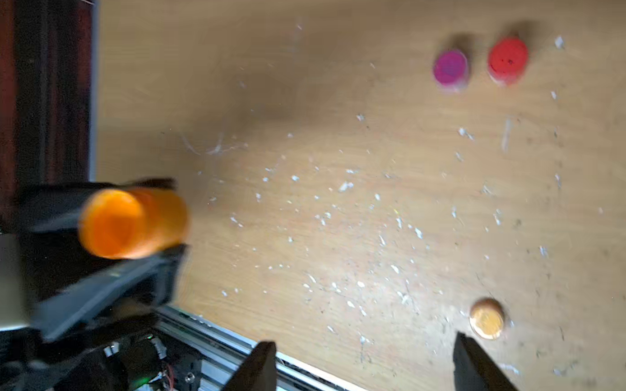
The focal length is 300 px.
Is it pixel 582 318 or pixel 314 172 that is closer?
pixel 582 318

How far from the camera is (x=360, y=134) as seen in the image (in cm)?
35.3

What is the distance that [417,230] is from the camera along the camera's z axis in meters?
0.328

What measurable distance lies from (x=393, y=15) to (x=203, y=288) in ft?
1.512

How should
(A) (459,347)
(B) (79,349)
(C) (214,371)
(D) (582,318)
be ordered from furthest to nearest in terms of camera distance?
(C) (214,371), (D) (582,318), (B) (79,349), (A) (459,347)

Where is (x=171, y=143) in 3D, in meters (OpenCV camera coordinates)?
(-0.225, -0.081, 0.531)

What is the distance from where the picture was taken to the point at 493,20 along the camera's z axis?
0.269 metres

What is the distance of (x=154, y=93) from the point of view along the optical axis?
543 millimetres

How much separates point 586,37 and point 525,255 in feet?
0.640

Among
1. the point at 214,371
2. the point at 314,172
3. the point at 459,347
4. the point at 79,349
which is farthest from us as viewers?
the point at 214,371

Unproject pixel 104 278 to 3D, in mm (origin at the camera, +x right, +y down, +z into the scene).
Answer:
(-109, 41, 182)

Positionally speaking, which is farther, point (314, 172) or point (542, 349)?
point (314, 172)

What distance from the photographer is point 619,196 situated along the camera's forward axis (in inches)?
9.06

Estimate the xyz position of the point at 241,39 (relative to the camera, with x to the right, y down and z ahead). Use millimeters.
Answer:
(-97, -204, 436)

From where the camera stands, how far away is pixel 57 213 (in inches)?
7.80

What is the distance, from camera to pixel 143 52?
21.64 inches

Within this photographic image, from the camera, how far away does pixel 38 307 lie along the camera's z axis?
0.650 feet

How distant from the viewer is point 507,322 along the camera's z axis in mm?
288

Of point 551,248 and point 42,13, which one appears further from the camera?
point 42,13

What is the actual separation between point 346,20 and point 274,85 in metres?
0.123

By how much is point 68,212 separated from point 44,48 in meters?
0.650

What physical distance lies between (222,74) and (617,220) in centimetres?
49.4

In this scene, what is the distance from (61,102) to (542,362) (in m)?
0.902
